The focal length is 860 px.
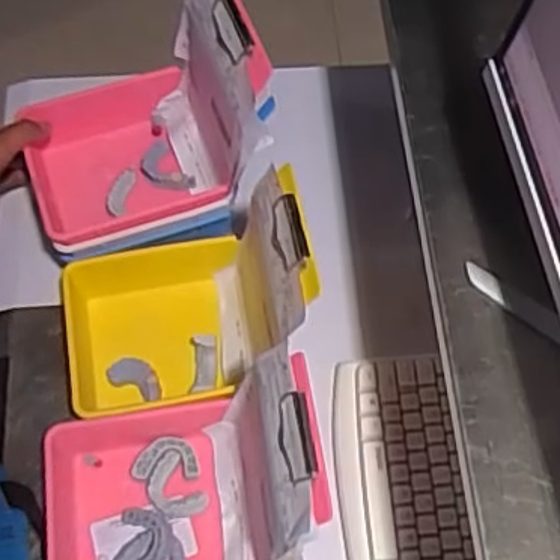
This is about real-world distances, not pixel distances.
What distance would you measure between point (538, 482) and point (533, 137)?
0.218 metres

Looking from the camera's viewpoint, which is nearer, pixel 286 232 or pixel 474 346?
pixel 474 346

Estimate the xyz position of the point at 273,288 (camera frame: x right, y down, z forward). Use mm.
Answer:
(-5, 7, 698)

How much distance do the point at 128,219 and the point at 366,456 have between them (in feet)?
0.987

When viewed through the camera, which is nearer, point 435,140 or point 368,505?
point 435,140

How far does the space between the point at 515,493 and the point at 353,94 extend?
0.536 meters

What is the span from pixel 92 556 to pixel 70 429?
0.108 m

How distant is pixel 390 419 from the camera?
77.3 centimetres

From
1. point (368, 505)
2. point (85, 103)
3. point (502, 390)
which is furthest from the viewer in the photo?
point (85, 103)

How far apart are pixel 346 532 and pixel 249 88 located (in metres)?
0.379

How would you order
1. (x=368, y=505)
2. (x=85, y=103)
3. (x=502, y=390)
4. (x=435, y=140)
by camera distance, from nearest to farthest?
(x=502, y=390) < (x=435, y=140) < (x=368, y=505) < (x=85, y=103)

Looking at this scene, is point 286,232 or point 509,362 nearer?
point 509,362

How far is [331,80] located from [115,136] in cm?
25.7

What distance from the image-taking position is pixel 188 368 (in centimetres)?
82.0

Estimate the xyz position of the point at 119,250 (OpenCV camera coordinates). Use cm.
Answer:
(-14.9, -2.8, 80.8)

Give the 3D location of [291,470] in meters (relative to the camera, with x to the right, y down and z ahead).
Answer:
(0.008, 0.134, 0.606)

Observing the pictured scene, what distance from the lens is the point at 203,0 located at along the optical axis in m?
0.735

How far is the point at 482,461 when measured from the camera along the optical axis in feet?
1.804

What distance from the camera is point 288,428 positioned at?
614 millimetres

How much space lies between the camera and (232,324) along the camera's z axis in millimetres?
828

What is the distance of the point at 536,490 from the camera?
1.768 feet

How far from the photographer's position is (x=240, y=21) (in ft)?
2.300

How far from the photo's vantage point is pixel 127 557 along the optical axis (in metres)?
0.732
